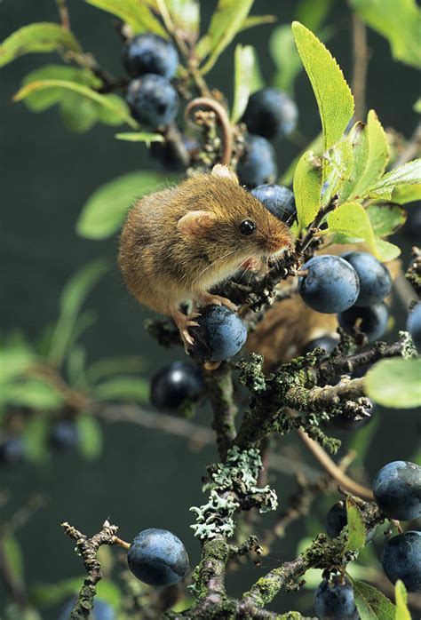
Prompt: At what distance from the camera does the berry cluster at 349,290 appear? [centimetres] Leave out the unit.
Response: 27

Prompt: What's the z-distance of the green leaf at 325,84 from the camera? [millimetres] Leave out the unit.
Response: 246

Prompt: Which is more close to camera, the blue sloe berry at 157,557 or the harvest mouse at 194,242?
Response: blue sloe berry

